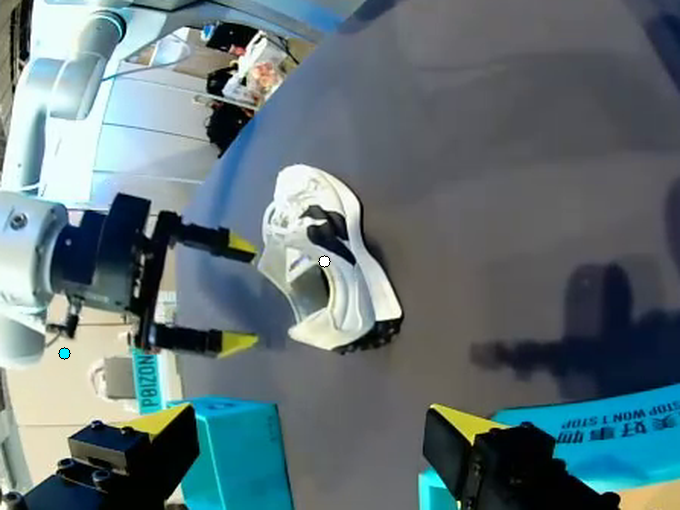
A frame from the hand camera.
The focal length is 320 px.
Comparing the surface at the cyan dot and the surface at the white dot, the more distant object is the surface at the cyan dot.
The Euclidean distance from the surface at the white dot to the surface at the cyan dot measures 93 inches.
